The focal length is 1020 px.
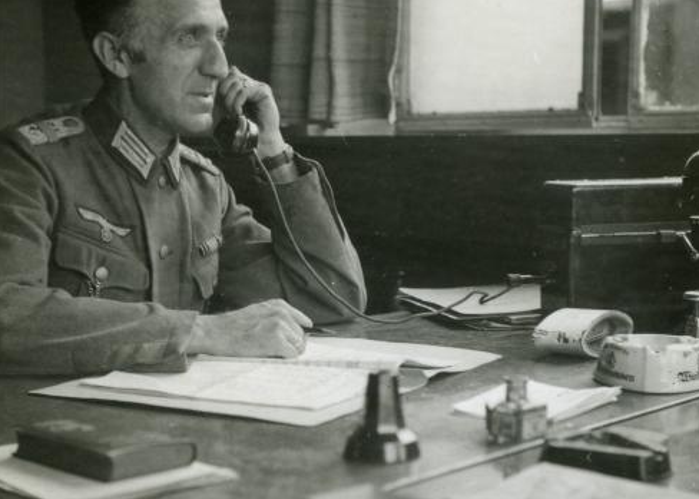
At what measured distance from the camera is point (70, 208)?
158cm

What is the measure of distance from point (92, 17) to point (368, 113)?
0.82 metres

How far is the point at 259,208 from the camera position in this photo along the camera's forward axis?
1922 millimetres

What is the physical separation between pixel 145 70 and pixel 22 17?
119 centimetres

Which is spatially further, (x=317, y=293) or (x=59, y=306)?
(x=317, y=293)

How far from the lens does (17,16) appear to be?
270 cm

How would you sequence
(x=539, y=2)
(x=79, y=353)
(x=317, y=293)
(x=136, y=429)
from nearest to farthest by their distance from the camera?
1. (x=136, y=429)
2. (x=79, y=353)
3. (x=317, y=293)
4. (x=539, y=2)

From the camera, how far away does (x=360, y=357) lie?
1325 mm

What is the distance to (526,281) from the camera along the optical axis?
6.30 ft

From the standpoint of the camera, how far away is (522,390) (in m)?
1.01

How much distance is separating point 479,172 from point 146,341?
1168 millimetres

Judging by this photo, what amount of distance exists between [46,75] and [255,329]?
1.69 metres

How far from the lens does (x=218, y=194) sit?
1907mm

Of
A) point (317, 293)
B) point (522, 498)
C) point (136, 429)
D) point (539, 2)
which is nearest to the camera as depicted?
point (522, 498)

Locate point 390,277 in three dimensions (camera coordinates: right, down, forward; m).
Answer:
(0.10, 0.07, 2.42)

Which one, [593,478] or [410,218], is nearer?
[593,478]

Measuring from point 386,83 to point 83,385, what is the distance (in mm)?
1336

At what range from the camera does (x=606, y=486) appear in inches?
33.0

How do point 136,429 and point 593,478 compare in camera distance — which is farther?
point 136,429

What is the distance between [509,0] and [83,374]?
4.28 ft

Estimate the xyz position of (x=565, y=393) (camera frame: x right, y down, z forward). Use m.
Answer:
(0.25, 0.16, 1.17)

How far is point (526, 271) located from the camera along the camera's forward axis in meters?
2.22

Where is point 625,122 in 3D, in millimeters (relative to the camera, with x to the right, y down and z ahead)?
(589, -271, 2201)
